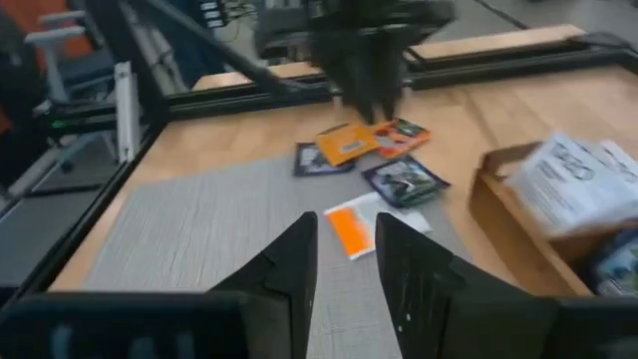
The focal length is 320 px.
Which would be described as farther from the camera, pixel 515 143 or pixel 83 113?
pixel 83 113

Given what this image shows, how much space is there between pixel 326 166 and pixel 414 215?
128mm

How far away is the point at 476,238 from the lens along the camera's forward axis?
282 mm

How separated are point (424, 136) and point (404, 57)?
14.9 cm

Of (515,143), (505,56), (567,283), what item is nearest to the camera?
(567,283)

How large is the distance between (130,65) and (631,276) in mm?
592

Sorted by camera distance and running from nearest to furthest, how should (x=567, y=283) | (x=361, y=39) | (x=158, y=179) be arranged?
(x=567, y=283) → (x=361, y=39) → (x=158, y=179)

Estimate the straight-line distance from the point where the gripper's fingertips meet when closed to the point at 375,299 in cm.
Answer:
16.7

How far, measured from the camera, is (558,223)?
9.03 inches

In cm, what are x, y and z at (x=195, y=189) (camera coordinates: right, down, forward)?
(-15.3, 1.2, 40.4)

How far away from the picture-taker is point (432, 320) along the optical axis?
6.6 cm

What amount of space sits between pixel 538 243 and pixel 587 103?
0.976 ft

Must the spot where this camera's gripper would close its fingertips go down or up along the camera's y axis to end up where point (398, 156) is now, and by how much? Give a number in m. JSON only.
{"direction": "up", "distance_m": 0.048}

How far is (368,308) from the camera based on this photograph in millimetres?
250

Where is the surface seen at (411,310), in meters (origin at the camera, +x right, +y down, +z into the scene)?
(0.022, 0.031, 0.076)

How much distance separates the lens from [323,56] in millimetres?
262

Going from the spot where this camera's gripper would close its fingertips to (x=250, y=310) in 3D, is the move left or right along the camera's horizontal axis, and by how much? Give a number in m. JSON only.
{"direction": "left", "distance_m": 0.018}

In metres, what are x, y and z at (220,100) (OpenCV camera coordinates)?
(-0.167, -0.137, 0.552)

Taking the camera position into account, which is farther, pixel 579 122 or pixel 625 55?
pixel 625 55

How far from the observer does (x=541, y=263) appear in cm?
22.1

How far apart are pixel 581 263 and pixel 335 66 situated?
24.0 cm

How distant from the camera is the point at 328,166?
1.294 ft

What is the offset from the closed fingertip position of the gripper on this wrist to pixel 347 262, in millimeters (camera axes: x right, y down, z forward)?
(15, 54, 176)

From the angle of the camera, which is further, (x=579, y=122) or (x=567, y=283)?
(x=579, y=122)

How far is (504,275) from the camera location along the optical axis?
25.2cm

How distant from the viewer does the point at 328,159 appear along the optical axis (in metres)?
0.400

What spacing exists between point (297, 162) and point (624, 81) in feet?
1.480
